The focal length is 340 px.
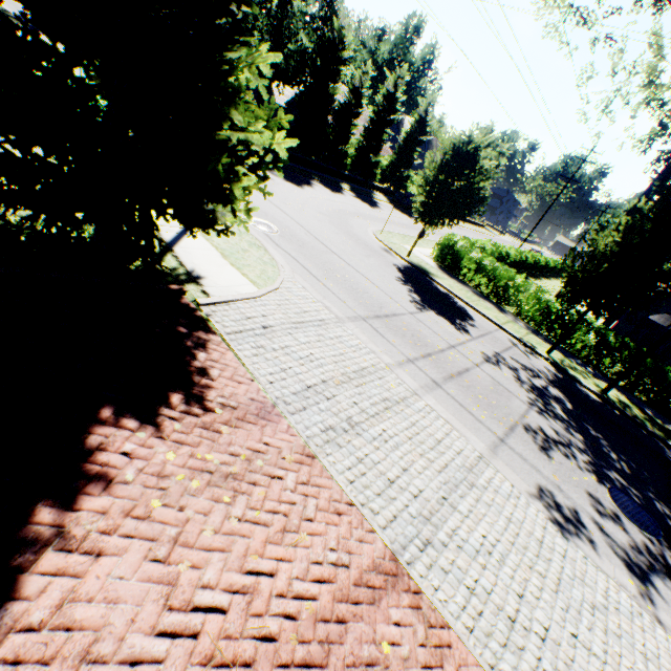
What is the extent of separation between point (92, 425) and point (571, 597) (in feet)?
22.1

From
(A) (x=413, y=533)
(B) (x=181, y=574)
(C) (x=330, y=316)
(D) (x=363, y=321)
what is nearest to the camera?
(B) (x=181, y=574)

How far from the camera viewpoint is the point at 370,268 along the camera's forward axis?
13.7 metres

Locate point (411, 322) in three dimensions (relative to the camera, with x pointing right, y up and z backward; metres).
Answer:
(2.46, 0.42, -10.84)

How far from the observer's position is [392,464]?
545 centimetres

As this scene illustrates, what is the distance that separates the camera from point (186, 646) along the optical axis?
257 cm

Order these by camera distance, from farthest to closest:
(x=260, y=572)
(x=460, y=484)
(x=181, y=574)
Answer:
(x=460, y=484) > (x=260, y=572) > (x=181, y=574)

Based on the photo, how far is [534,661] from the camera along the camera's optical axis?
3.93m

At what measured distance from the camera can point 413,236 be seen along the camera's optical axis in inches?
941

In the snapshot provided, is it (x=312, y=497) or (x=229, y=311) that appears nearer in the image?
(x=312, y=497)

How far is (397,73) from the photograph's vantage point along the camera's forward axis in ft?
104

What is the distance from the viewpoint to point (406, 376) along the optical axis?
7914mm

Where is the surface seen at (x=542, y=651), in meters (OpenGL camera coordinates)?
(2.50, -3.81, -4.05)

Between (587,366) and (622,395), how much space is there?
185cm

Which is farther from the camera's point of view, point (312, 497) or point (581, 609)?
point (581, 609)

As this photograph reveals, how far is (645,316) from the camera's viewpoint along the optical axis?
67.9 ft

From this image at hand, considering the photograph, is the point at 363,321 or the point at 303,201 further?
the point at 303,201

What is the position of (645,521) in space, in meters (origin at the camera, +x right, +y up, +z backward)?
(6.69, -4.02, -7.25)

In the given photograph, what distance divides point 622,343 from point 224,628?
1814 centimetres

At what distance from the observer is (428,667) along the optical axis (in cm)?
337

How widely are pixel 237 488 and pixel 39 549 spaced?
1.75 meters

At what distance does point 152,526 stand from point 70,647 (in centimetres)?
91

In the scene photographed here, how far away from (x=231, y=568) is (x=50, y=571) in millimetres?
1391
